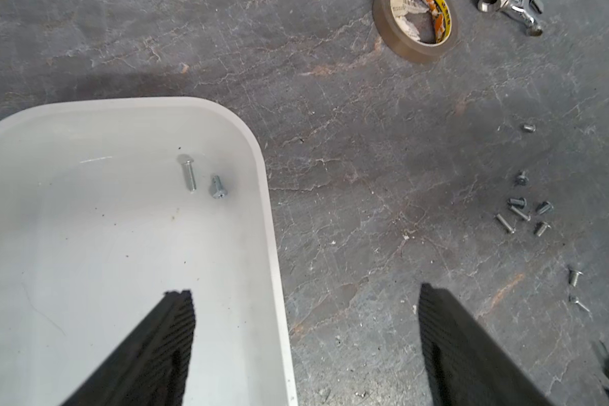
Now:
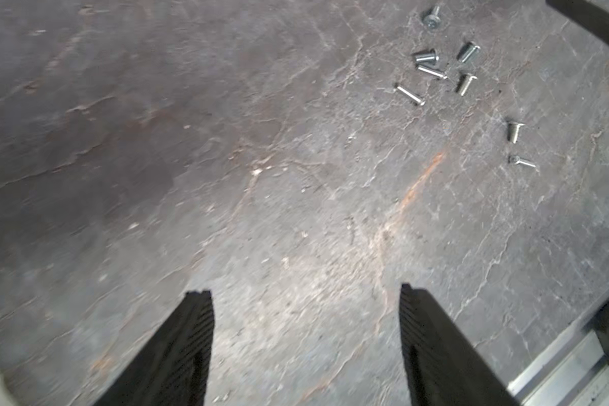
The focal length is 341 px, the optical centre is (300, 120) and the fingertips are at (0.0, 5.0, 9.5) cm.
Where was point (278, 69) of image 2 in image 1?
[427, 177]
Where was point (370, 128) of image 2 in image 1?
[476, 236]
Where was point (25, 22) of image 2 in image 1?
[307, 105]
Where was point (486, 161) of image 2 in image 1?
[553, 293]
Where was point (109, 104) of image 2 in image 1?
[336, 164]
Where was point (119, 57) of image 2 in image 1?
[346, 139]
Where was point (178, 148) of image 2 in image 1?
[366, 204]
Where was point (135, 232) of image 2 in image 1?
[333, 247]
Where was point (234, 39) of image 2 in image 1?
[406, 150]
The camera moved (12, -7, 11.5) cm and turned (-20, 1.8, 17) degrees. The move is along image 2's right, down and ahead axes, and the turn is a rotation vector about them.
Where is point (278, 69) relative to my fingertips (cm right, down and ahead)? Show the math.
Match in image 1: (427, 177)
Lens distortion: small
Without the rotation = (427, 177) rotated by (20, -1.8, -17) degrees = (411, 20)
Shift in x = 411 - 278 = 133 px
Pixels from centre = 411 - 300 = 111 px
Depth = (focal length · move right - pixels from centre · move ahead) / shift = (341 · 12 - 111 · 11.5) / 133 = (4092 - 1276.5) / 133 = 2815.5 / 133 = 21.2 cm
Right of the camera ≈ -1.4 cm
Down from the camera ≈ -3.0 cm
Offset = (right, down, depth) - fingertips = (-1.4, -3.0, 21.2) - (0.0, 5.0, 9.5) = (-1.4, -8.0, 11.7) cm
If I closed now, would that point be between the fingertips? no
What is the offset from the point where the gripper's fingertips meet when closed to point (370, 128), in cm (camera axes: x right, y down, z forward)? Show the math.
Match in image 1: (476, 236)
Lens distortion: small
Without the rotation = (476, 236) rotated by (20, -1.8, -17) degrees = (466, 62)
Shift in x = 466 - 370 = 96 px
Pixels from centre = 466 - 300 = 166 px
Depth = (focal length · move right - pixels from centre · move ahead) / shift = (341 · 12 - 166 · 11.5) / 96 = (4092 - 1909) / 96 = 2183 / 96 = 22.7 cm
Right of the camera = (x - centre x) · depth / focal length = (370 - 300) · 22.7 / 341 = 4.7 cm
Down from the camera = (y - centre y) · depth / focal length = (128 - 120) · 22.7 / 341 = 0.5 cm
Offset = (right, down, depth) - fingertips = (4.7, 0.5, 22.7) - (0.0, 5.0, 9.5) = (4.7, -4.5, 13.2) cm
If I closed now, would that point be between the fingertips? no
